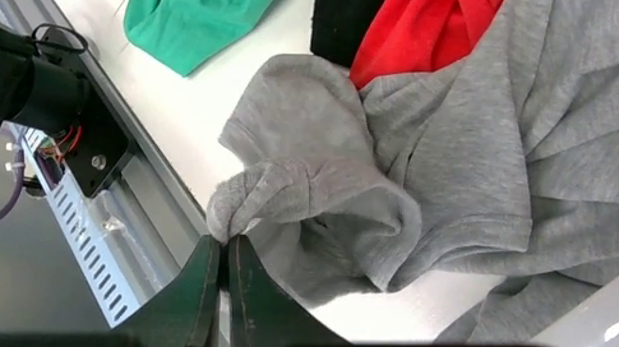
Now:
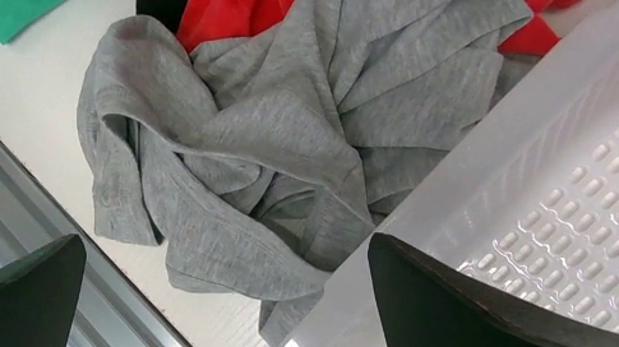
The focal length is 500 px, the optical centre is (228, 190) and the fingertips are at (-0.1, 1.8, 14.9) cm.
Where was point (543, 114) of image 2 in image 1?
out of view
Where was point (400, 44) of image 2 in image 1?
out of view
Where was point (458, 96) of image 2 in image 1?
out of view
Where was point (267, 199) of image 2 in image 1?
[424, 251]
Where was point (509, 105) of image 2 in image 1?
out of view
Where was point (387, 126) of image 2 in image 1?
[601, 177]
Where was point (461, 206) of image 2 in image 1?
out of view
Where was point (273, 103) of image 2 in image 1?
[451, 142]
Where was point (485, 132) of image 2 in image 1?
out of view
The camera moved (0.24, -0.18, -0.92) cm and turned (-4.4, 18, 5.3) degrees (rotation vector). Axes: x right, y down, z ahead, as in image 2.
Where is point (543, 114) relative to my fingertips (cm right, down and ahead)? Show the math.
Same point in image 1: out of view, so can't triangulate
Depth by eye ≈ 17.5 cm
Right of the camera = (x - centre x) × depth / focal length = (543 - 228) × 17.5 / 500 = 11.0 cm
Down from the camera = (y - centre y) × depth / focal length = (114 - 190) × 17.5 / 500 = -2.7 cm
From the fingertips = (right, down, depth) - fingertips = (11.0, -2.7, 17.5) - (-0.1, 1.8, 14.9) = (11.1, -4.5, 2.6) cm
Between the fingers? no
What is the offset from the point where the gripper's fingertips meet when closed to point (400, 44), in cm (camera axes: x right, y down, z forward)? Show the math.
Same point in image 1: out of view, so can't triangulate
Depth by eye ≈ 22.6 cm
Right of the camera = (x - centre x) × depth / focal length = (400 - 228) × 22.6 / 500 = 7.8 cm
Down from the camera = (y - centre y) × depth / focal length = (44 - 190) × 22.6 / 500 = -6.6 cm
From the fingertips = (right, down, depth) - fingertips = (7.8, -6.6, 22.6) - (-0.1, 1.8, 14.9) = (7.9, -8.4, 7.7) cm
Between the fingers? no
